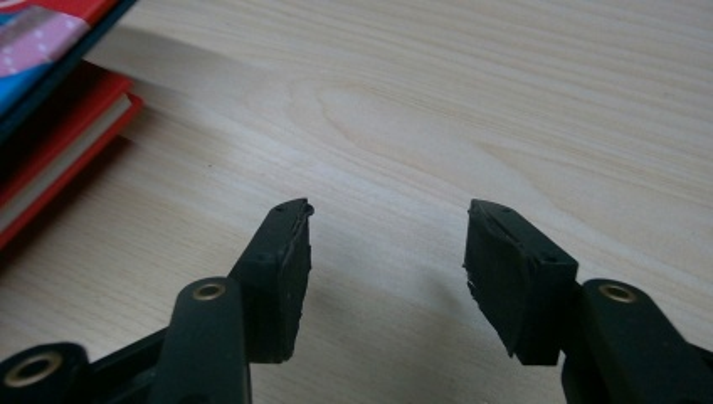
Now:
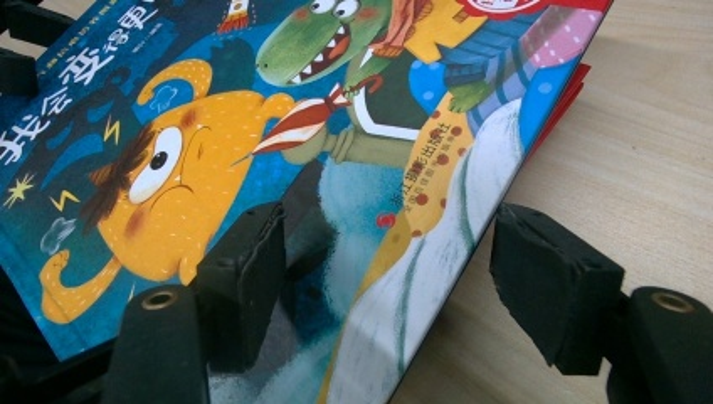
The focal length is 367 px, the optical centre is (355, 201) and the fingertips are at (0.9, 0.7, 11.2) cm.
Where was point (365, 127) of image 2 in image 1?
out of view
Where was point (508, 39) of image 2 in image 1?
out of view
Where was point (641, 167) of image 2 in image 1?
[211, 186]
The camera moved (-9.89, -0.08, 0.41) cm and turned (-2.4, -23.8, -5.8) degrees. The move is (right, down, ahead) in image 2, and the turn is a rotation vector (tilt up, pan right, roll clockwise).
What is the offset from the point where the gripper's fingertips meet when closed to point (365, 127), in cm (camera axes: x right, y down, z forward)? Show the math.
Match in image 1: out of view, so can't triangulate
Depth by eye ≈ 10.5 cm
Right of the camera = (x - centre x) · depth / focal length = (365 - 355) · 10.5 / 367 = 0.3 cm
Down from the camera = (y - centre y) · depth / focal length = (127 - 201) · 10.5 / 367 = -2.1 cm
Offset = (right, down, depth) - fingertips = (0.3, -2.1, 10.5) - (0.9, 0.7, 11.2) = (-0.6, -2.8, -0.7) cm
Would closing now pinch that exact spot? no
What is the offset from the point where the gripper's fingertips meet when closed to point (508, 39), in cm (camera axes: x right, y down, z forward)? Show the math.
Match in image 1: out of view, so can't triangulate
Depth by eye ≈ 10.1 cm
Right of the camera = (x - centre x) · depth / focal length = (508 - 355) · 10.1 / 367 = 4.2 cm
Down from the camera = (y - centre y) · depth / focal length = (39 - 201) · 10.1 / 367 = -4.5 cm
Offset = (right, down, depth) - fingertips = (4.2, -4.5, 10.1) - (0.9, 0.7, 11.2) = (3.3, -5.2, -1.1) cm
Would closing now pinch that exact spot? no
